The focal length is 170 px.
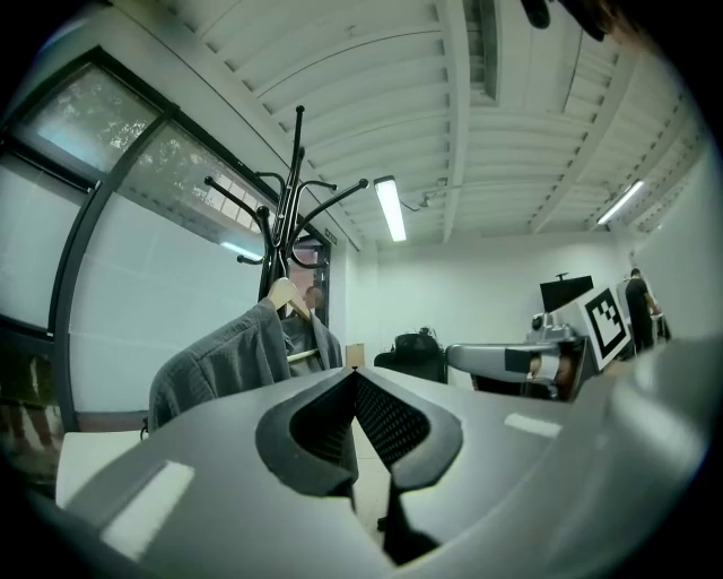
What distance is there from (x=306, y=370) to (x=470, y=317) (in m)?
2.89

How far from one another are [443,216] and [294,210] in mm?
2755

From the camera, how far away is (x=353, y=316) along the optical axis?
260.4 cm

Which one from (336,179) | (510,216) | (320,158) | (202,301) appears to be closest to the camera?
(202,301)

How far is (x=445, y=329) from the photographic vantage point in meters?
2.52

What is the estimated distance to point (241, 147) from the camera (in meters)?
1.08

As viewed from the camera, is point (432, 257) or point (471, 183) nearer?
point (471, 183)

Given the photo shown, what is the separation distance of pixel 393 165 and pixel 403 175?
197 mm

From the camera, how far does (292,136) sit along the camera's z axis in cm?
126.0

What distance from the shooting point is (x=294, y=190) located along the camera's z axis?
0.39 meters

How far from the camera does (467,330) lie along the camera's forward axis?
2.40 m

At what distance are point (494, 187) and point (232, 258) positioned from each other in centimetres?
312.4

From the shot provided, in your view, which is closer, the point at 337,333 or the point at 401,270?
the point at 337,333

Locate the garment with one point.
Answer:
(216, 356)

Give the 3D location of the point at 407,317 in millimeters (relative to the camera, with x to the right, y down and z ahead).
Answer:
(858, 514, 2790)

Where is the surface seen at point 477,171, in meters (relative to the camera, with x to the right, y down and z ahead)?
(1.441, -1.380, 1.553)

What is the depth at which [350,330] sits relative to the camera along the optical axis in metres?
2.46

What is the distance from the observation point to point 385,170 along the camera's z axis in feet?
5.63
